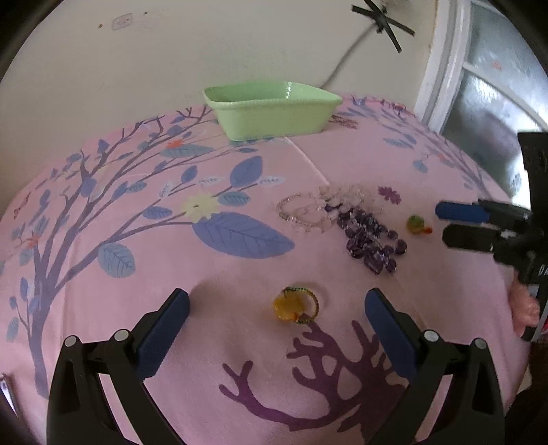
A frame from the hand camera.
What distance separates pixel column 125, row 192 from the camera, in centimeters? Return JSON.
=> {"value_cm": 16.9}
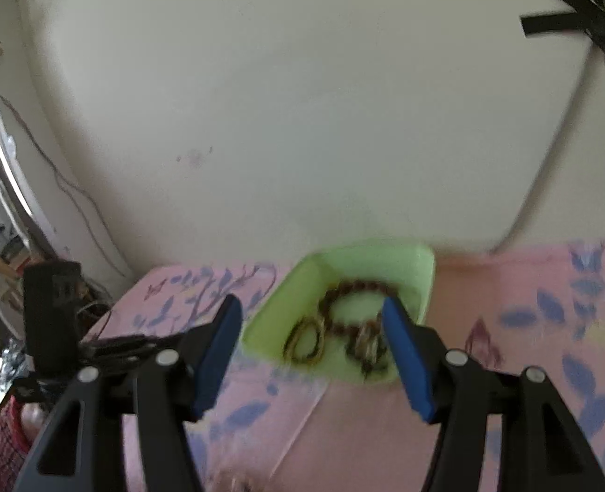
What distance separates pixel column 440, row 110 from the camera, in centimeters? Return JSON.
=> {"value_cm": 21.0}
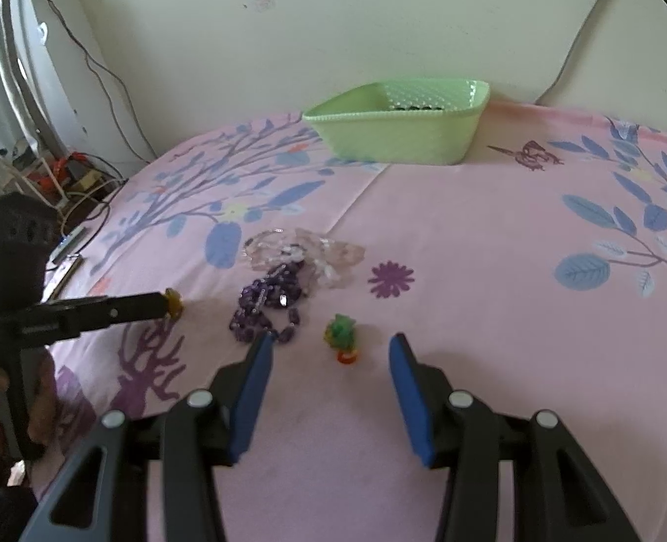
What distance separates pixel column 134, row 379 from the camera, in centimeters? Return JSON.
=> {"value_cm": 16.1}
